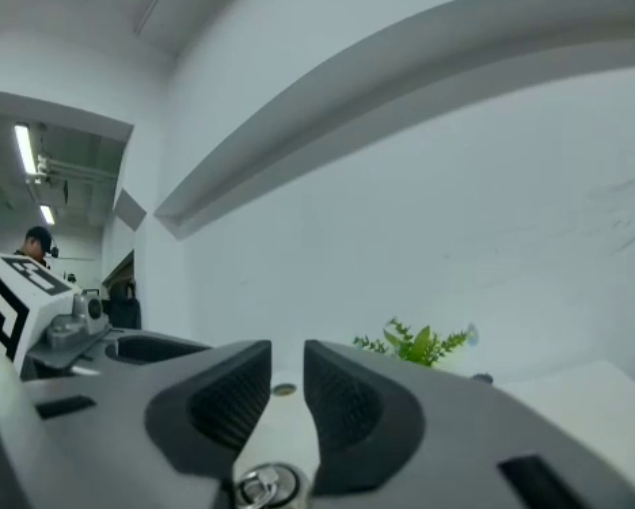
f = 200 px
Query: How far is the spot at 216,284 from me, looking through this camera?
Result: The spot at 216,284 appears at a camera distance of 31.9 inches.
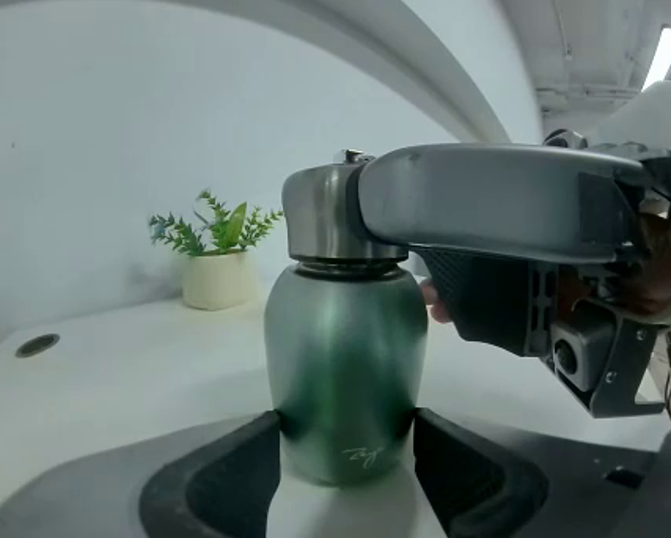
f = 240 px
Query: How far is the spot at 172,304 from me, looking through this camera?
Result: The spot at 172,304 appears at a camera distance of 13.7 inches.
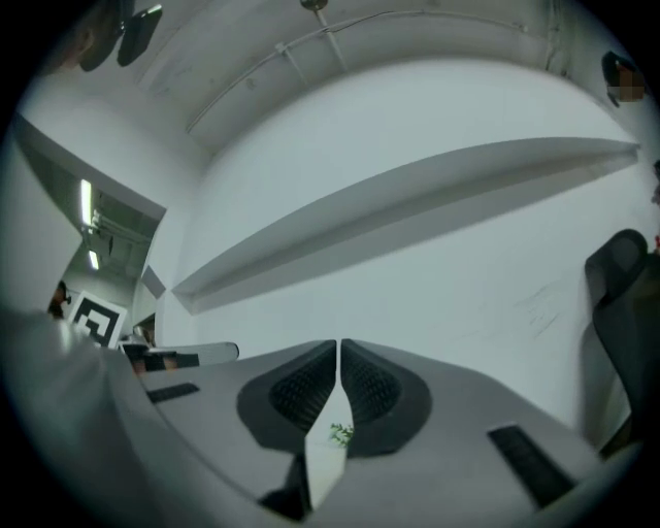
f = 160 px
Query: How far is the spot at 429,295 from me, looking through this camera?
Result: The spot at 429,295 appears at a camera distance of 14.5 inches.
